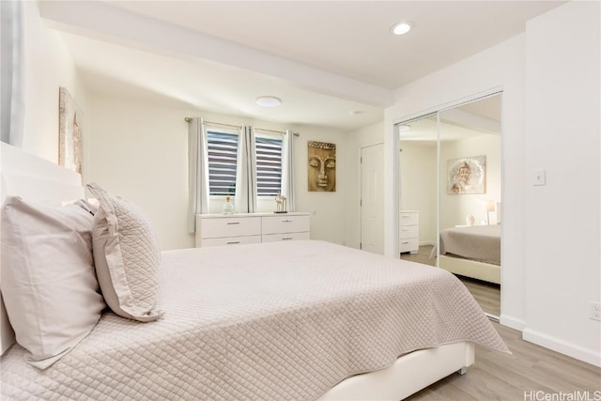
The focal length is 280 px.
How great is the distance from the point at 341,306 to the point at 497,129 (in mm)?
2389

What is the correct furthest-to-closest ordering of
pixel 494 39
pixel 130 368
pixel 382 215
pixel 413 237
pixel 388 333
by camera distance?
pixel 382 215 > pixel 413 237 > pixel 494 39 > pixel 388 333 > pixel 130 368

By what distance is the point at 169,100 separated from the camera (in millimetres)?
3828

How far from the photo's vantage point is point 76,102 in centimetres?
288

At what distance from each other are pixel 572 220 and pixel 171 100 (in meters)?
4.33

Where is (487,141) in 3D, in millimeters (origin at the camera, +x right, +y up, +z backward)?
(1789, 565, -2688)

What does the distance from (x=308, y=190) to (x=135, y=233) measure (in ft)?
14.3

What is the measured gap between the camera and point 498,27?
7.57 ft

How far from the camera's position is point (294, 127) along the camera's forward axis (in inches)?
202

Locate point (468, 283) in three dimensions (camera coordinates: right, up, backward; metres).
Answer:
(1.78, -0.88, -2.99)

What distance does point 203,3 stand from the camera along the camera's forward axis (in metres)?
2.02

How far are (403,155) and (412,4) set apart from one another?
1.84 meters

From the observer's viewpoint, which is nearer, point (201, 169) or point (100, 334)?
point (100, 334)

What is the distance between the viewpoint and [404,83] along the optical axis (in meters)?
3.44

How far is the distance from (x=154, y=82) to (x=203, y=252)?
7.44 feet

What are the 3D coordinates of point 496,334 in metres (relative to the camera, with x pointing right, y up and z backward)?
(1.10, -0.76, -1.58)

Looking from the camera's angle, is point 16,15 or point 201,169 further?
point 201,169

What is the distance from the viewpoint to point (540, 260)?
2109 millimetres

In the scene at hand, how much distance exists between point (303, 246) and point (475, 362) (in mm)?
1427

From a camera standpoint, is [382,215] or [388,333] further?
[382,215]

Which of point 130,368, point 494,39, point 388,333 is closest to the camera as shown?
point 130,368

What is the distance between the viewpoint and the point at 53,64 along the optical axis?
2154 mm

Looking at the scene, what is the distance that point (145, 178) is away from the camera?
3951mm
